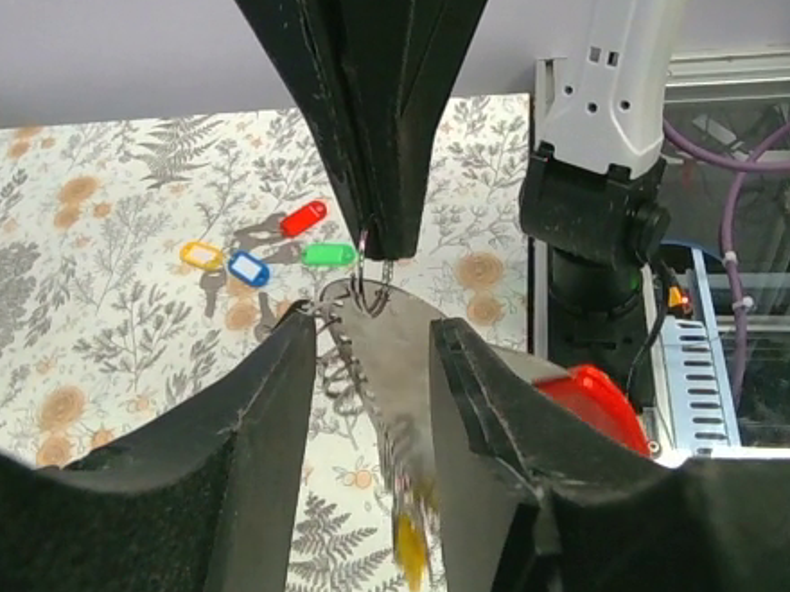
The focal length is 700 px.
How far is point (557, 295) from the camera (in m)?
0.519
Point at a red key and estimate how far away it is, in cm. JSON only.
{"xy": [311, 216], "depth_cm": 65.1}
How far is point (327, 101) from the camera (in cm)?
13.3
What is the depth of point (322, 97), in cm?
13.3
